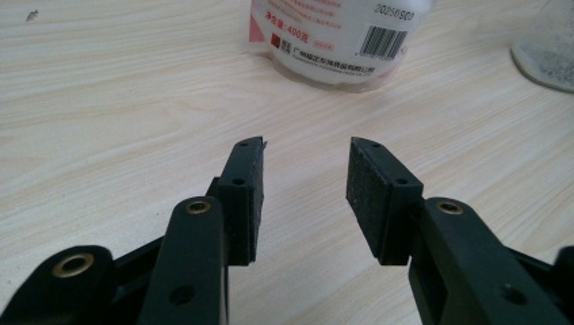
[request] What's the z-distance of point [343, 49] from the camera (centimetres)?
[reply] 19.1
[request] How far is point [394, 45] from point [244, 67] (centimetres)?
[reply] 10.8
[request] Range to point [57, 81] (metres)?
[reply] 0.188
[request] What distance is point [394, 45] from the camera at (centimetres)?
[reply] 18.7
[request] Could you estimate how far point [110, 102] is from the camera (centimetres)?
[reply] 18.5
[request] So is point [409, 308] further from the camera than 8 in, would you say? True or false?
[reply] false
